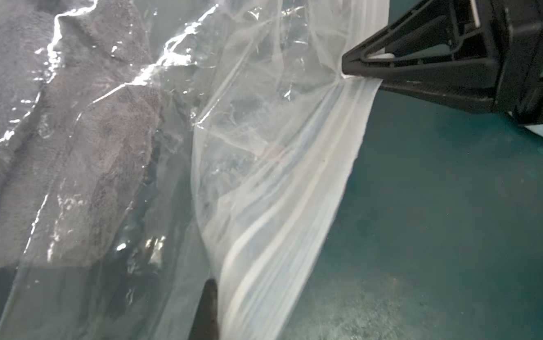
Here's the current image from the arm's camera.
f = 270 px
<question>Report the depth value at the spot at pixel x=528, y=128. Answer in a sentence.</question>
<answer>The depth is 34.7 cm.</answer>
<question>Give me the range from the camera to the spot at pixel x=409, y=182. Tell me briefly.</question>
<answer>Maybe 28.3 cm.</answer>
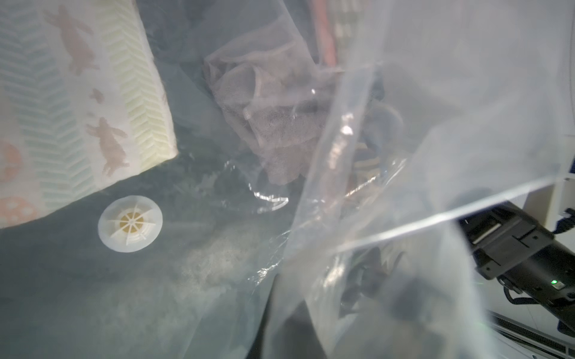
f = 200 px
<question>Report the depth value at the valve at pixel x=130, y=221. Answer in a sentence.</question>
<answer>The depth is 21.6 cm.</answer>
<question>Give me the range from the camera to the spot at pixel x=214, y=222. Tell me briefly.</question>
<answer>Maybe 27.5 cm.</answer>
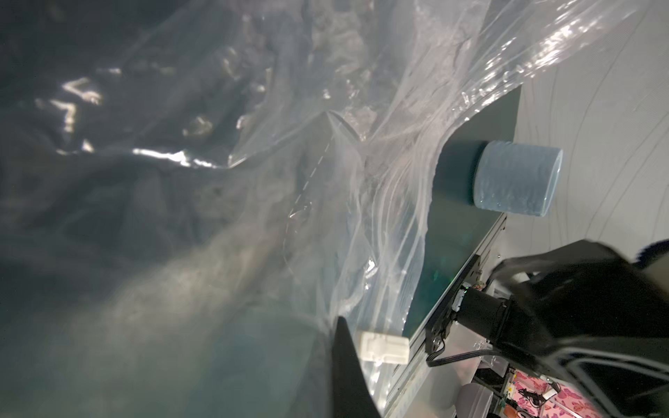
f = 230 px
<question>Report the depth value at the pale blue cup at pixel x=518, y=178. Answer in a sentence.</question>
<answer>The depth is 32.4 cm.</answer>
<question>Give me the range from the camera to the spot at pixel x=496, y=200. Tell me briefly.</question>
<answer>Maybe 34.4 cm.</answer>
